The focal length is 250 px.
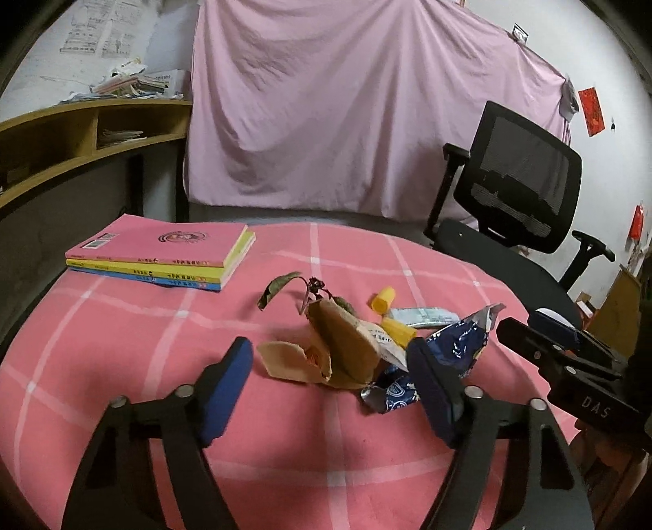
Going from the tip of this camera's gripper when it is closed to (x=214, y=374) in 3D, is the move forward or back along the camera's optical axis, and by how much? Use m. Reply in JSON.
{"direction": "back", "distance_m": 0.053}

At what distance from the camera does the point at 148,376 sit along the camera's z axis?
11.3cm

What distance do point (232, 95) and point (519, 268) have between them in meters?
1.119

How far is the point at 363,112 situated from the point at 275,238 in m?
0.784

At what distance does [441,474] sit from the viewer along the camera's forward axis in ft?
0.330

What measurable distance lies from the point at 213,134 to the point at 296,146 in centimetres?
33.6

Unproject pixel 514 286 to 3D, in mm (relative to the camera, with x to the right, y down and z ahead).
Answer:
(406, 24, 435)

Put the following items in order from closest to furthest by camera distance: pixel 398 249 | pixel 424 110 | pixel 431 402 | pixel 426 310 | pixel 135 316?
pixel 431 402 < pixel 135 316 < pixel 426 310 < pixel 398 249 < pixel 424 110

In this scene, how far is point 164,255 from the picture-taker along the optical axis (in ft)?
0.642

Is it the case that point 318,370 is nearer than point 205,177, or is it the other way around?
point 318,370

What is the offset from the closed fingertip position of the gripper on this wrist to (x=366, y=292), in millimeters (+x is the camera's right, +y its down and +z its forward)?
(37, -18, 105)

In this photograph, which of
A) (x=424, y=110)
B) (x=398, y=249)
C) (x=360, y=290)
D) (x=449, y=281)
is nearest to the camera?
(x=360, y=290)

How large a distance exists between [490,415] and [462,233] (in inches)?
25.63

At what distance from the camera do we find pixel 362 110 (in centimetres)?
79.1

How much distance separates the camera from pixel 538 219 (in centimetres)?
63.3

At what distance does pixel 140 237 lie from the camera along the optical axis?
225 mm

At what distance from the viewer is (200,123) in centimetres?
73.7

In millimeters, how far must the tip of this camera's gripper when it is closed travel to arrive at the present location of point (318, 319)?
15

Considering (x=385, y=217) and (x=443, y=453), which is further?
(x=385, y=217)

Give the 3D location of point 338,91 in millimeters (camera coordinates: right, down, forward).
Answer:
(39, -691, 756)

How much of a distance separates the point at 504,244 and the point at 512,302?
26.24 inches

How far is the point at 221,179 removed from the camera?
887mm

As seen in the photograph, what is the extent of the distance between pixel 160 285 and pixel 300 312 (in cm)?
12.4

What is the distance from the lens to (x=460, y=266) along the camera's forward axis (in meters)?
0.317

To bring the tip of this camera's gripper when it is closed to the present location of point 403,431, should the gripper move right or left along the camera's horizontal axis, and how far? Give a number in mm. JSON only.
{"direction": "right", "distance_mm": 46}

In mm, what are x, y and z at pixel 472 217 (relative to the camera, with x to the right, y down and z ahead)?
(673, -266, 998)

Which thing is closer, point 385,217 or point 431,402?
point 431,402
